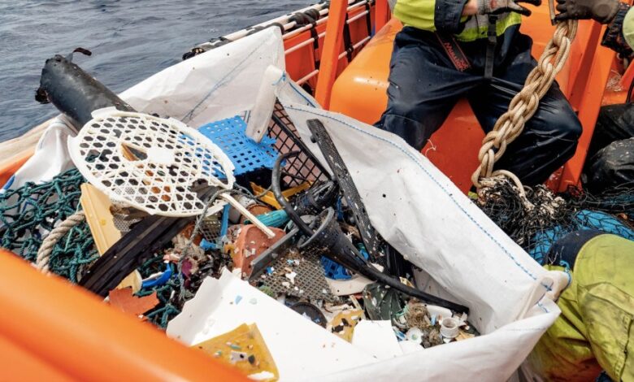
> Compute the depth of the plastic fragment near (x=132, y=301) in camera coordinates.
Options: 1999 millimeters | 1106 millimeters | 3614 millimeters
1999 millimeters
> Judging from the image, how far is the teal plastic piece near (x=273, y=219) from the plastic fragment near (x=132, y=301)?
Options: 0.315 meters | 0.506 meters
0.506 meters
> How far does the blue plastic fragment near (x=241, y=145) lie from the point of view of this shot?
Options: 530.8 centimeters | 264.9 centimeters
264.9 centimeters
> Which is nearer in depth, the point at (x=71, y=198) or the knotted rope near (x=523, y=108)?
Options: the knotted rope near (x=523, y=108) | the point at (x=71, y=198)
the point at (x=71, y=198)
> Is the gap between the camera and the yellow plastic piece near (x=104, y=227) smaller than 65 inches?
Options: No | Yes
No
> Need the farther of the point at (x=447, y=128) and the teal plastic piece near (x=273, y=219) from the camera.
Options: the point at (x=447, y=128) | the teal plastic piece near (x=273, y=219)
the point at (x=447, y=128)
